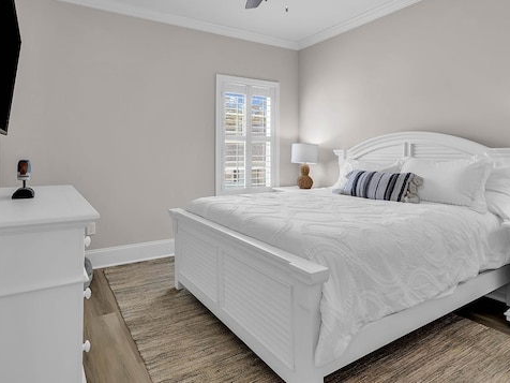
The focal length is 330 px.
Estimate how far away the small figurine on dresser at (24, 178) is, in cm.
173.6
